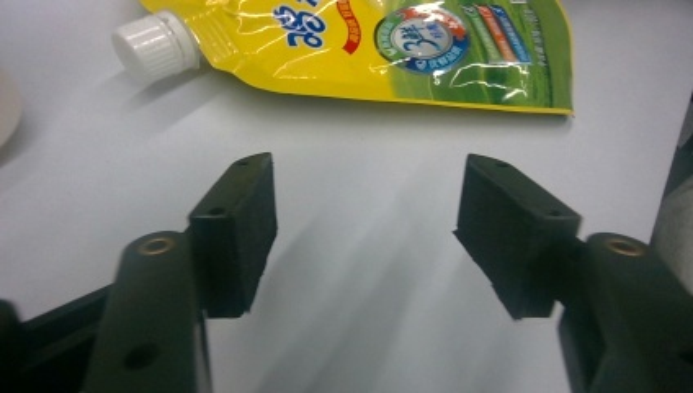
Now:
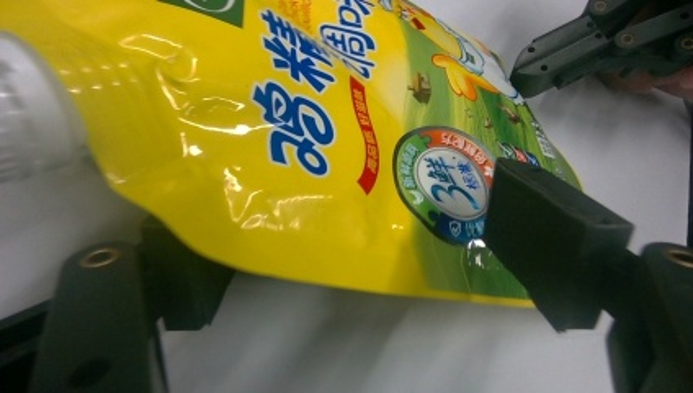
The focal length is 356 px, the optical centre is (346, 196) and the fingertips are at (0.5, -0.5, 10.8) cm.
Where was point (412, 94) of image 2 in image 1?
out of view
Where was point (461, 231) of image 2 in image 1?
[426, 65]
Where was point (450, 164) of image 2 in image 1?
[420, 27]
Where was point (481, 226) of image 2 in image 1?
[442, 60]
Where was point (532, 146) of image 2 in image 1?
[498, 1]
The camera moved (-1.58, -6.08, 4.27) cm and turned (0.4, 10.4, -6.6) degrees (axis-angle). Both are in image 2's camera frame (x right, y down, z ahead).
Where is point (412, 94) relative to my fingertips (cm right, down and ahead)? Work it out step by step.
Match in image 1: out of view, so can't triangulate
Depth by eye ≈ 12.0 cm
Right of the camera = (x - centre x) × depth / focal length = (412 - 346) × 12.0 / 356 = 2.2 cm
Down from the camera = (y - centre y) × depth / focal length = (94 - 196) × 12.0 / 356 = -3.4 cm
From the fingertips = (right, down, depth) - fingertips = (2.2, -3.4, 12.0) - (0.5, -0.5, 10.8) = (1.7, -2.9, 1.2) cm
Between the fingers? no
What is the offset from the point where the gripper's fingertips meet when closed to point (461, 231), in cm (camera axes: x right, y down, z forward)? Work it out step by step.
Match in image 1: (426, 65)
Lens distortion: small
With the camera's turn undone = (426, 65) rotated by (-0.4, -10.4, 6.6) degrees = (374, 77)
Parallax in y = 77 - 231 = -154 px
Pixels from centre = 77 - 196 = -119 px
Depth = (focal length × move down - pixels from centre × move ahead) / parallax = (356 × (-6.08) - (-119) × 4.27) / (-154) = (-2164.48 - (-508.13)) / (-154) = -1656.35 / (-154) = 10.8 cm
Right of the camera = (x - centre x) × depth / focal length = (461 - 346) × 10.8 / 356 = 3.5 cm
Down from the camera = (y - centre y) × depth / focal length = (231 - 196) × 10.8 / 356 = 1.1 cm
From the fingertips = (right, down, depth) - fingertips = (3.5, 1.1, 10.8) - (0.5, -0.5, 10.8) = (3.0, 1.6, 0.0) cm
Between the fingers? maybe
